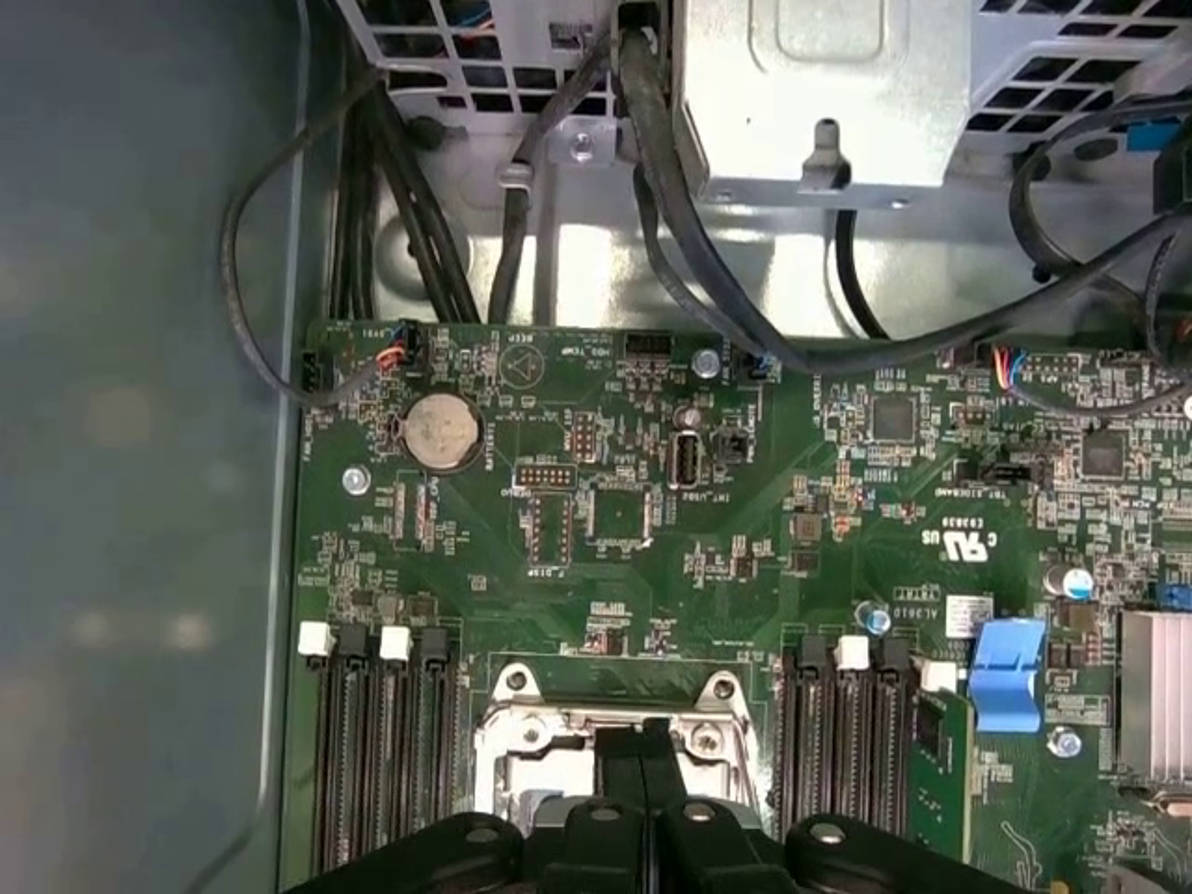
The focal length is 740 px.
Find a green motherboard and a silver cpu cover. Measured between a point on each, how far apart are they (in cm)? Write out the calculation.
Green motherboard: at (630, 516), depth ≈ 20.1 cm
Silver cpu cover: at (535, 755), depth ≈ 19.3 cm
Difference across the image ≈ 6.7 cm
Depth difference = 20.1 - 19.3 = 0.8 cm
Straight-line distance = sqrt(difference across the image^2 + depth difference^2) = sqrt(6.7^2 + 0.8^2) = 6.7 cm
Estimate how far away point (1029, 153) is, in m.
0.220
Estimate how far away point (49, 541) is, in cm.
11.6
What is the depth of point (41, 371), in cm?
11.4
